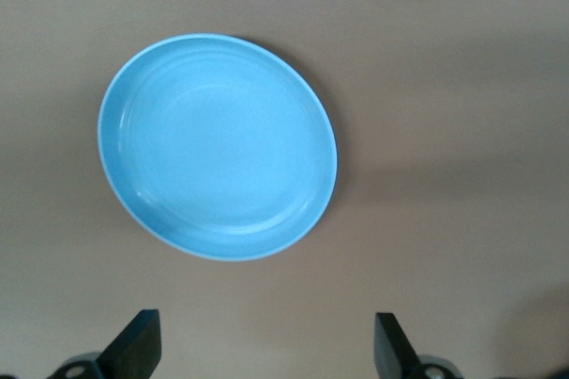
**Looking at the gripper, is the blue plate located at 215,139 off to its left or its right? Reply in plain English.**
The side of the gripper that the blue plate located at 215,139 is on is the left.

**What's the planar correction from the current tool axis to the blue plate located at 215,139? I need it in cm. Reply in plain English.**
The sideways and vertical offset from the gripper's axis to the blue plate located at 215,139 is 5.5 cm left and 8.4 cm up.

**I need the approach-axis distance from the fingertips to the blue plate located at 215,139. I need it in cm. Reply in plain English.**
The along-axis distance from the fingertips to the blue plate located at 215,139 works out to 16.0 cm.

